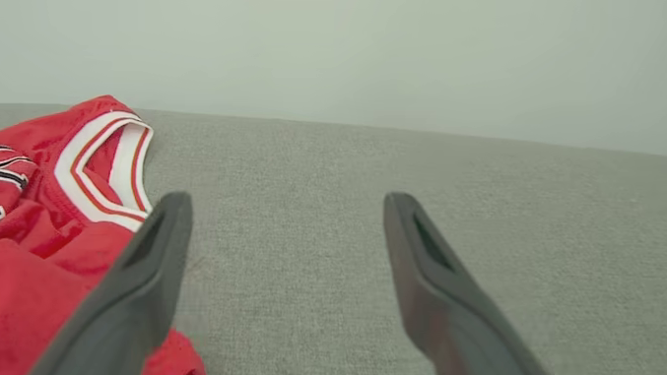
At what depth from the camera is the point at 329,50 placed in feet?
1.763

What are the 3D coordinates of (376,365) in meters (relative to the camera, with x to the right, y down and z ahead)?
(0.019, 0.081, 0.222)

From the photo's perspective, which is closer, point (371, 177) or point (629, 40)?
point (371, 177)

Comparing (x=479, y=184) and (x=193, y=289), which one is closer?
(x=193, y=289)

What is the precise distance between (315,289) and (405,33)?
1.275ft

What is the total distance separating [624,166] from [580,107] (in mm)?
231

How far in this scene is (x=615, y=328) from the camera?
10.75 inches

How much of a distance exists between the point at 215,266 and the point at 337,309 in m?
0.068

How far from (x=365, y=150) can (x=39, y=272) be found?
0.267 meters

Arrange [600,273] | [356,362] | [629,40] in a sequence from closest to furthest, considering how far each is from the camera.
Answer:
[356,362]
[600,273]
[629,40]

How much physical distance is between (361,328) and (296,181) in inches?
4.98

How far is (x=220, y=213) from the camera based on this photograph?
0.289m

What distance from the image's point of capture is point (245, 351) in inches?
8.40

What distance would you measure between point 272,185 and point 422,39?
325 millimetres

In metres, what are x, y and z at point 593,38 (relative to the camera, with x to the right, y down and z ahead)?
(0.306, -0.177, 0.599)

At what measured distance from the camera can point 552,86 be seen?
63.0cm

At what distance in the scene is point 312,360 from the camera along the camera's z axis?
0.714 feet

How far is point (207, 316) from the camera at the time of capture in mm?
224

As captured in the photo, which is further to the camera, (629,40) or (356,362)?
(629,40)

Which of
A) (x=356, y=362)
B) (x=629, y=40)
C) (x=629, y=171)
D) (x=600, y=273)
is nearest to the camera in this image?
(x=356, y=362)

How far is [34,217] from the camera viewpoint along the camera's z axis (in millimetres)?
235

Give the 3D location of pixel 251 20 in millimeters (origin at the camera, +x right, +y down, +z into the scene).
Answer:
(-85, -176, 490)

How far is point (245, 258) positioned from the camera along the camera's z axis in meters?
0.261
